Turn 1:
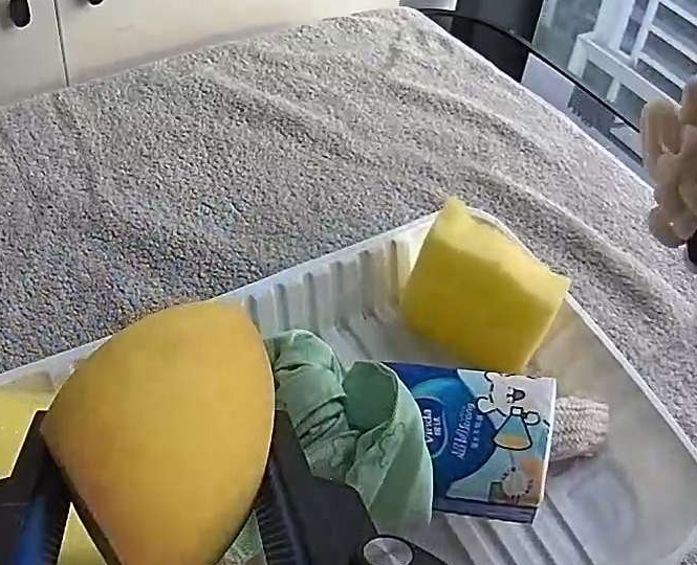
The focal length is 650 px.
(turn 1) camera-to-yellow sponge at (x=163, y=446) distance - 87 mm
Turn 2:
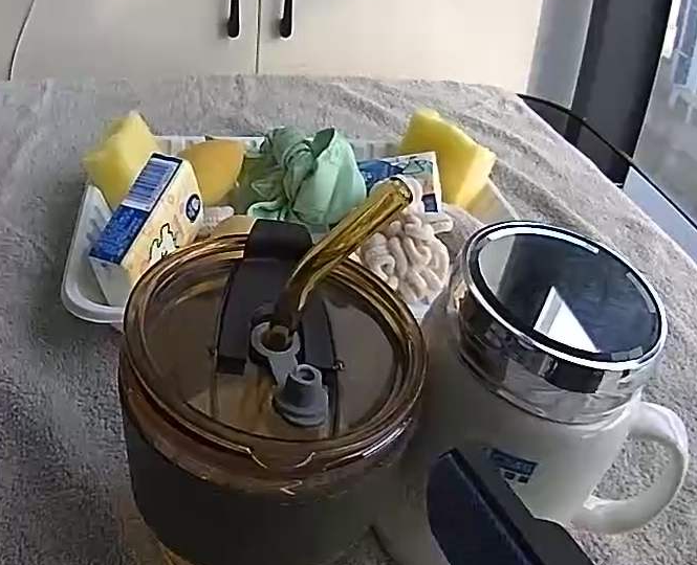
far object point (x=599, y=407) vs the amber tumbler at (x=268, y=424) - point (x=599, y=407)
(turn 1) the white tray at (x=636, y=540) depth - 251 mm
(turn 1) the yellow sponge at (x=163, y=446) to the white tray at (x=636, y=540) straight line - 245 mm
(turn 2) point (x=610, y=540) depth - 260 mm
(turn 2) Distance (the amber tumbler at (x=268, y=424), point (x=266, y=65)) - 643 mm
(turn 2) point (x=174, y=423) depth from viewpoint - 150 mm
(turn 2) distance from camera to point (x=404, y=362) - 181 mm
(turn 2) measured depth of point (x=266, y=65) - 726 mm
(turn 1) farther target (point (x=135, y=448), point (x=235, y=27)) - point (x=235, y=27)
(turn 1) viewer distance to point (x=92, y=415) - 88 mm
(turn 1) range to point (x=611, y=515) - 257 mm
